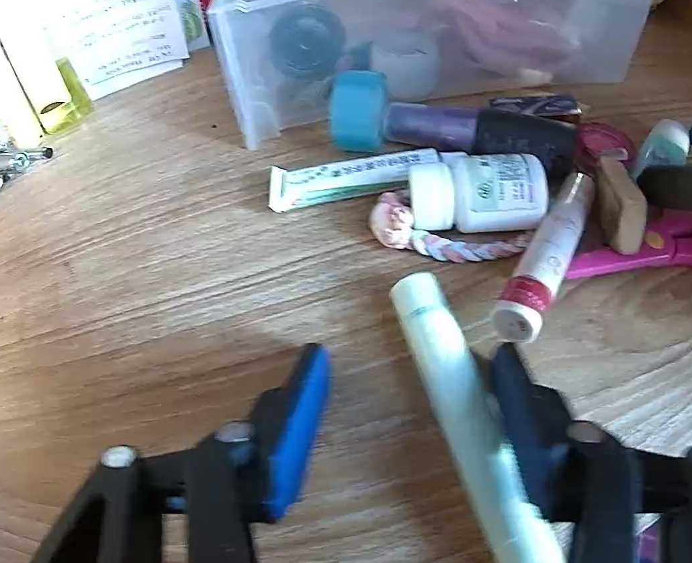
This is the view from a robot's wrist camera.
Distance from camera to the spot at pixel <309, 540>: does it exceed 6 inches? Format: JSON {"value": false}
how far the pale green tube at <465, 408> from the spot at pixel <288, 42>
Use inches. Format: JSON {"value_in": 6.4}
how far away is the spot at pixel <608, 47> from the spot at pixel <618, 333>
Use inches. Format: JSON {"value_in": 7.4}
